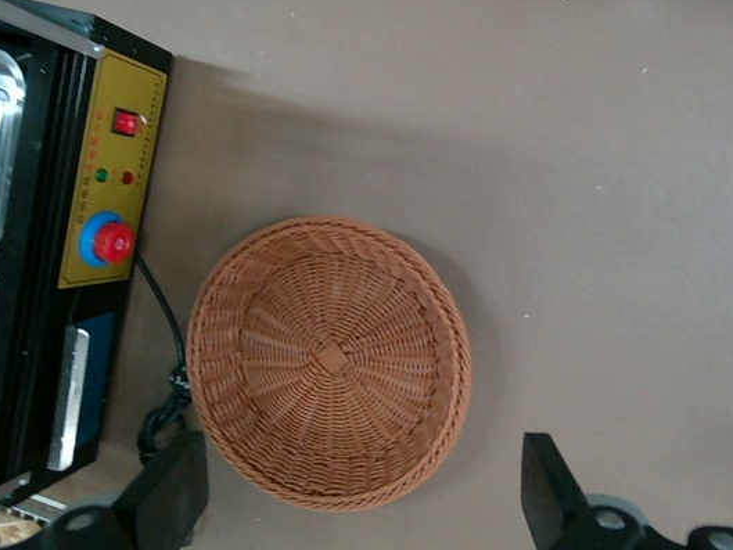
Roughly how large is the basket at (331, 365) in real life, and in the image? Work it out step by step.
Actual size ≈ 28.8 cm
Edges: (329, 218), (329, 509)
Size in pixels = 509 − 218 = 291 px
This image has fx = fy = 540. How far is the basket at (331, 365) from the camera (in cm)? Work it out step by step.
Distance = focal length × actual size ÷ size in pixels = 540 × 28.8 ÷ 291 = 53.4 cm
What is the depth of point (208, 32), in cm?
57.7
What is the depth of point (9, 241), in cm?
48.9
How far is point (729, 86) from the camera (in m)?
0.480
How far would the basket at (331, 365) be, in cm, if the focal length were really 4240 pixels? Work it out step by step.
Distance = focal length × actual size ÷ size in pixels = 4240 × 28.8 ÷ 291 = 419.6 cm
